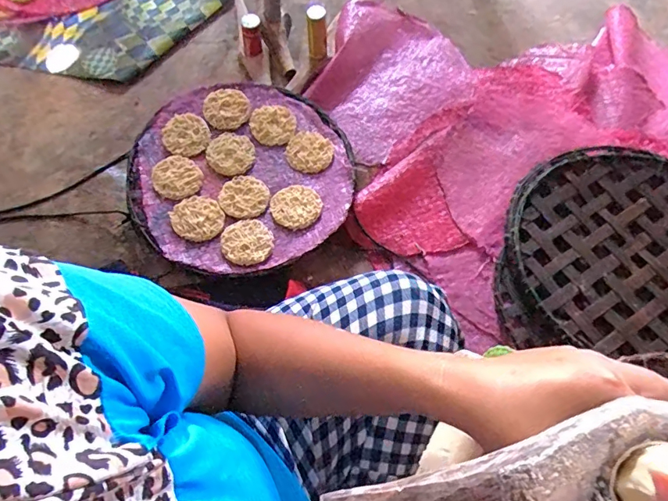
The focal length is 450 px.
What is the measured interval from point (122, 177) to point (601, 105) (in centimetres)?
84.5

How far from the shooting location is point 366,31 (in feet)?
2.943

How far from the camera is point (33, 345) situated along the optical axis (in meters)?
0.174

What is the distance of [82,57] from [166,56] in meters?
0.160

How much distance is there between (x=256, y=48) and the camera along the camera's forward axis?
87.9 centimetres

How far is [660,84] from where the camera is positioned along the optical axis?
0.891m

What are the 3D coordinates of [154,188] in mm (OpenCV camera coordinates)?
(-283, -97, 701)

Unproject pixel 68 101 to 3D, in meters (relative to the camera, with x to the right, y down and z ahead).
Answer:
(-0.479, -0.268, 0.801)

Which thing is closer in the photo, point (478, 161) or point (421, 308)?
point (421, 308)

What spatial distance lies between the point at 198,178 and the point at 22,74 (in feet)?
1.322

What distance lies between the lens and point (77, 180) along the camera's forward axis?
2.403 feet

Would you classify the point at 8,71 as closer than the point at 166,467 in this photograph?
No

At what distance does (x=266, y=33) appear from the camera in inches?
35.12

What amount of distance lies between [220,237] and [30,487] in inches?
21.32

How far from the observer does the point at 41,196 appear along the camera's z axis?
732 millimetres

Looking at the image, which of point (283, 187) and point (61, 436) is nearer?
point (61, 436)

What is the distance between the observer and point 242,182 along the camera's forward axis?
0.724 meters

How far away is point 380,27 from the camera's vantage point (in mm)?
912

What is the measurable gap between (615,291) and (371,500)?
623 mm

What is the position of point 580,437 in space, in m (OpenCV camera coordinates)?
(0.106, 0.081, 0.199)

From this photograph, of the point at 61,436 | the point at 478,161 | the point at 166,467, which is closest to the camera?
the point at 61,436

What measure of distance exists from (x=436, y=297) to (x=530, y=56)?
636mm

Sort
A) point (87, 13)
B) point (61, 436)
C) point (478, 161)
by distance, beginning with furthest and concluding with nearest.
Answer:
point (87, 13), point (478, 161), point (61, 436)
